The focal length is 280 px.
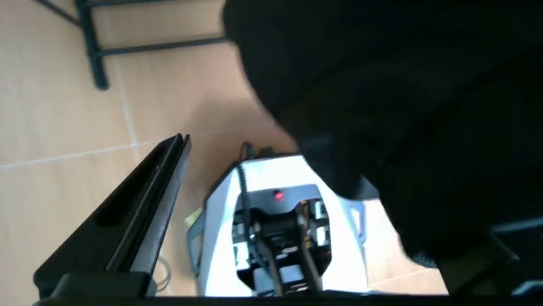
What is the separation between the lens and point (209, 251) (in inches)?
35.53

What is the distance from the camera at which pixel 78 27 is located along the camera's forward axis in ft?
2.913

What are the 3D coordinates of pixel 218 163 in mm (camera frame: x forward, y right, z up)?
(1124, -204, -43)

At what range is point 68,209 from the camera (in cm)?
102.6

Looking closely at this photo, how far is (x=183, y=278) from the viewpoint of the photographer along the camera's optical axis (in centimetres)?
114.4

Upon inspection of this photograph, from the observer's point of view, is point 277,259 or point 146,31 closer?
point 277,259

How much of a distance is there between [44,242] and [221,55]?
96.4 cm

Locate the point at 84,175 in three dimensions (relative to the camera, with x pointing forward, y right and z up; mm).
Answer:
(1026, -689, -84)

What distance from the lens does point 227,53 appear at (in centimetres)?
106.2

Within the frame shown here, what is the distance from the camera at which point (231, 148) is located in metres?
1.125

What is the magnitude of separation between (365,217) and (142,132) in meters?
0.896

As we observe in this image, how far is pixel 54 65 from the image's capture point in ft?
3.146

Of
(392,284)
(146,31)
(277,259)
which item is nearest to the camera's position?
(277,259)

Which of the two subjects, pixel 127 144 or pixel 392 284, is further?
pixel 392 284

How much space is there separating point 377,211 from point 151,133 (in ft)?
3.382

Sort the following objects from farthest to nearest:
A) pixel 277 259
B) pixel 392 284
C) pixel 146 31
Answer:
pixel 392 284
pixel 146 31
pixel 277 259

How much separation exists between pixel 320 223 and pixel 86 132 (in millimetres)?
919

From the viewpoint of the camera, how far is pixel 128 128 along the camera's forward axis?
3.404 feet

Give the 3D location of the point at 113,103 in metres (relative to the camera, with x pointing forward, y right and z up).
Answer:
(1.014, -0.572, 0.183)

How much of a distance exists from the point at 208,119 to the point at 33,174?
656 mm

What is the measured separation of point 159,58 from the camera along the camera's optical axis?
1021mm

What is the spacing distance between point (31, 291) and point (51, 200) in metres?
0.343
